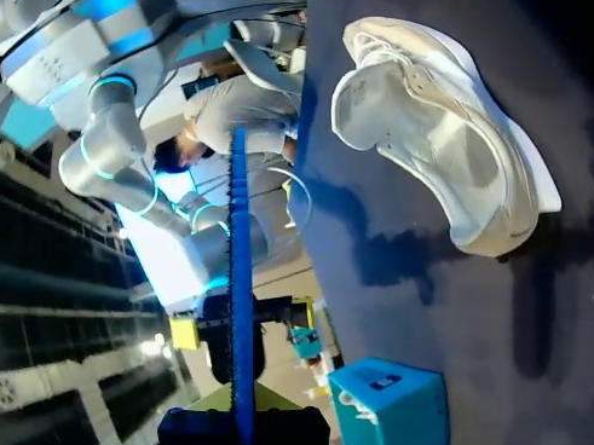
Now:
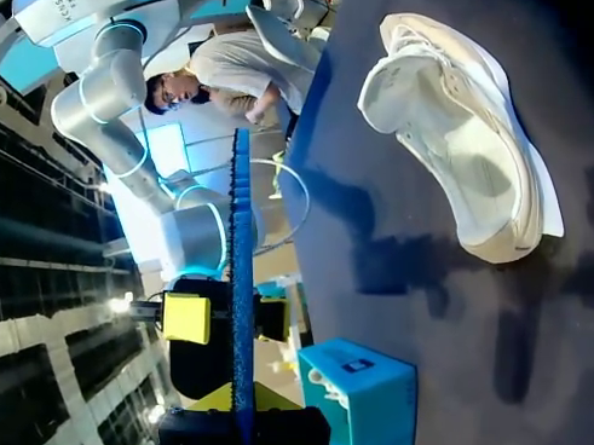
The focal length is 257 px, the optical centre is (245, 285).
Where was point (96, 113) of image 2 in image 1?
[101, 168]
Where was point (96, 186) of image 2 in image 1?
[115, 234]
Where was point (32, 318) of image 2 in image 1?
[62, 364]
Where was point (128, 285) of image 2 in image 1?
[157, 328]
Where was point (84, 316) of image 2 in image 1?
[115, 360]
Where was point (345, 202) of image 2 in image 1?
[353, 221]
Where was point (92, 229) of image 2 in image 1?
[115, 275]
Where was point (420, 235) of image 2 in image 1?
[426, 241]
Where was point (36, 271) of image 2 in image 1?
[64, 320]
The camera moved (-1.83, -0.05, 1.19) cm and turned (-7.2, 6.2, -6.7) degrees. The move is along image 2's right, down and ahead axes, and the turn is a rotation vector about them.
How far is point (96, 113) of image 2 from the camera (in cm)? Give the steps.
In image 1: (101, 168)
Lens distortion: too large to triangulate
Estimated depth ≈ 31.9 cm
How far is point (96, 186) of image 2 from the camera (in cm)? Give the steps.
In image 1: (115, 234)
Lens distortion: too large to triangulate
Estimated depth ≈ 512.9 cm
